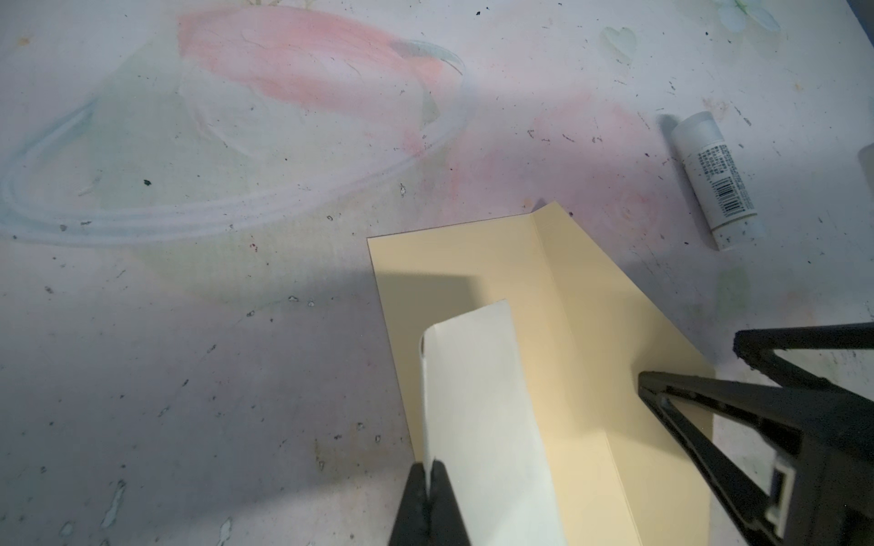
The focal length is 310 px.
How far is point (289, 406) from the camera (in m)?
0.151
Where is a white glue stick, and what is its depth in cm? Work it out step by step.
Position in the image: (714, 177)
Endpoints: (689, 117), (742, 242)
Apparent size = sqrt((742 - 689)^2 + (242 - 117)^2) = 136 px
Actual size: about 9.7 cm
Depth = focal length * actual size / apparent size = 310 * 9.7 / 136 = 22.1 cm
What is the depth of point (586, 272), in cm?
18.7
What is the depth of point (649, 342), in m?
0.165
